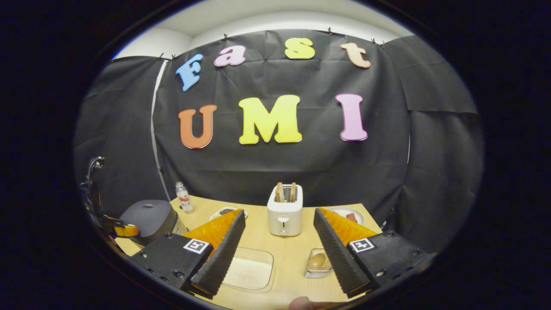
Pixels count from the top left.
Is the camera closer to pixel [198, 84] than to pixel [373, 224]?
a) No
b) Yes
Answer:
a) No
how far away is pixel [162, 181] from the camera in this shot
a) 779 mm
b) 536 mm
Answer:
a) 779 mm
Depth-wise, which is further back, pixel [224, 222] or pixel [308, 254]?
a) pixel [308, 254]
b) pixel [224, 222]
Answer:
a) pixel [308, 254]
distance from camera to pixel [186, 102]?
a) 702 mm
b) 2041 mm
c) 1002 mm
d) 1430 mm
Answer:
a) 702 mm
